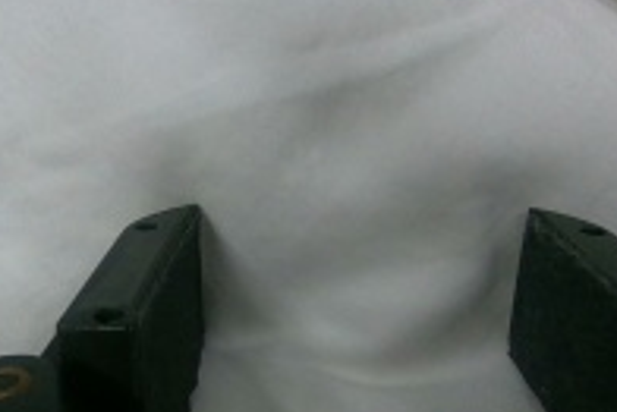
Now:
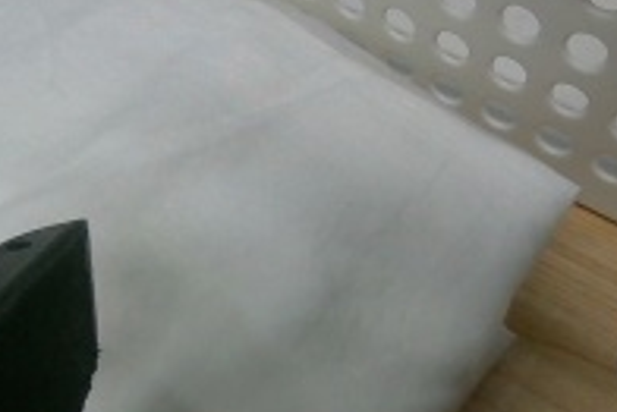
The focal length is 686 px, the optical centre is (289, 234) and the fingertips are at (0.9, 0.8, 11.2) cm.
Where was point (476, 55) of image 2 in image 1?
out of view
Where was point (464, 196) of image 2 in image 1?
out of view
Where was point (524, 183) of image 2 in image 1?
out of view
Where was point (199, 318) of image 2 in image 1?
[339, 300]
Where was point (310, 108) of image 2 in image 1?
[501, 31]
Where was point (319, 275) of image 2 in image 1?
[485, 261]
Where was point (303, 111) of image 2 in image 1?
[494, 34]
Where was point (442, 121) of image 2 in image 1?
out of view
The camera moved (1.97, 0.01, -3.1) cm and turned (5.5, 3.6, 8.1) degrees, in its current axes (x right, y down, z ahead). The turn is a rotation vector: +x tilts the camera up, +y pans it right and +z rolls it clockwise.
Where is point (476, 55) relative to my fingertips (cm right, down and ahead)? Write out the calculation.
In image 1: out of view, so can't triangulate
Depth by eye ≈ 16.2 cm
Right of the camera = (x − centre x) × depth / focal length = (476 − 289) × 16.2 / 686 = 4.4 cm
Down from the camera = (y − centre y) × depth / focal length = (55 − 234) × 16.2 / 686 = -4.2 cm
Offset = (right, down, depth) − fingertips = (4.4, -4.2, 16.2) − (0.9, 0.8, 11.2) = (3.5, -5.0, 5.0) cm
Is that point where the fingertips would close? no
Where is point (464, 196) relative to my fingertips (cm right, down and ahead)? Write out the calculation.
In image 1: out of view, so can't triangulate
Depth by eye ≈ 15.0 cm
Right of the camera = (x − centre x) × depth / focal length = (464 − 289) × 15.0 / 686 = 3.8 cm
Down from the camera = (y − centre y) × depth / focal length = (196 − 234) × 15.0 / 686 = -0.8 cm
Offset = (right, down, depth) − fingertips = (3.8, -0.8, 15.0) − (0.9, 0.8, 11.2) = (2.9, -1.6, 3.8) cm
Is that point where the fingertips would close? no
